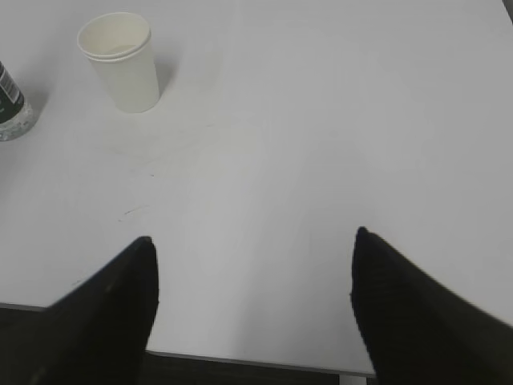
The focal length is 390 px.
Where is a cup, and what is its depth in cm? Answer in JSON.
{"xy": [113, 40], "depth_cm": 42.2}
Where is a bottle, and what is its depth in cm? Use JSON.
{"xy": [18, 118], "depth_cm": 42.5}
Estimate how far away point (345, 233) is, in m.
0.363
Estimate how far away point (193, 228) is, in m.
0.369
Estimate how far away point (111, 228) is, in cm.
36.9
